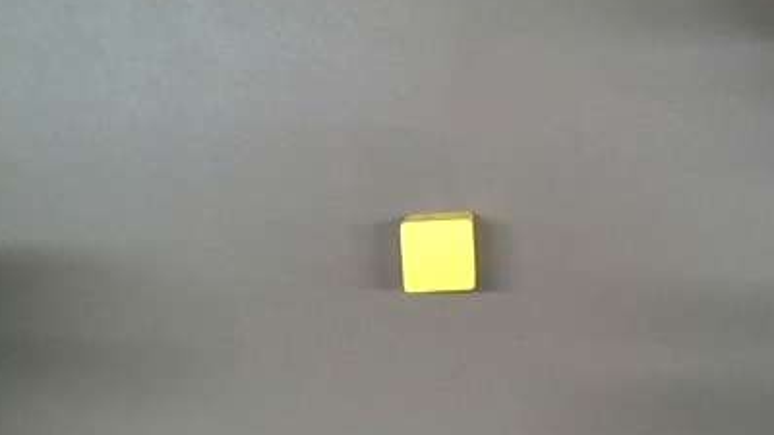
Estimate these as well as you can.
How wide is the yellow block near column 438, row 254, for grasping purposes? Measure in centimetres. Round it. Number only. 5
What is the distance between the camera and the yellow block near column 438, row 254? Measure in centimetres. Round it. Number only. 52
